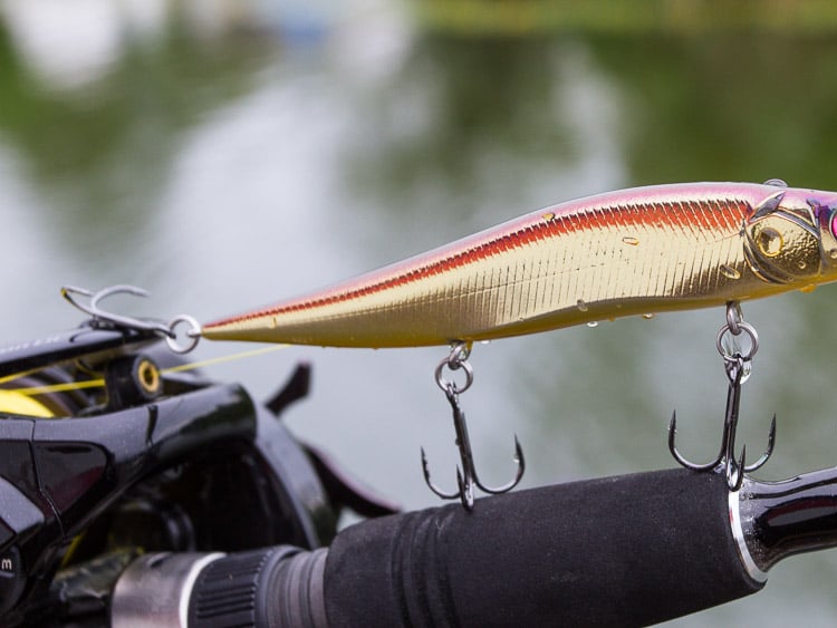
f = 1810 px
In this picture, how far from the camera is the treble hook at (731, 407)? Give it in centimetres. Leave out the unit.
28.1

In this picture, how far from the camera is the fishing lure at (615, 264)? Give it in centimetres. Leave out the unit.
28.2

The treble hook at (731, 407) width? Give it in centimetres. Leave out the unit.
1.6

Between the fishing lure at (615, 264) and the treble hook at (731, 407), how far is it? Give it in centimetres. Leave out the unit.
2.9

